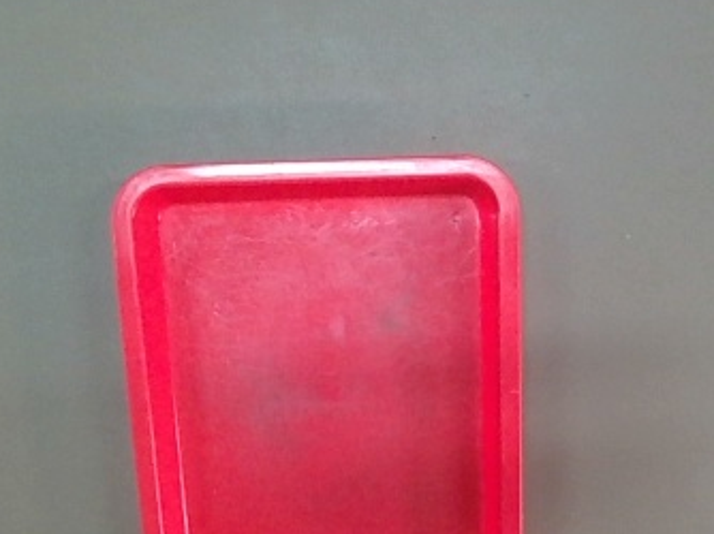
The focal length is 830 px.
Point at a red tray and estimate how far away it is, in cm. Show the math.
Pixel: (321, 308)
Edges: (130, 405), (519, 392)
Size in pixels = sqrt((519 - 130)^2 + (405 - 392)^2) = 389 px
True size: about 26.2 cm
Distance from the camera = focal length * true size / size in pixels = 830 * 26.2 / 389 = 55.9 cm
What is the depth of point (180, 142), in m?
0.550
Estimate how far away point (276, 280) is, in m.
0.569
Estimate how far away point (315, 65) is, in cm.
54.3
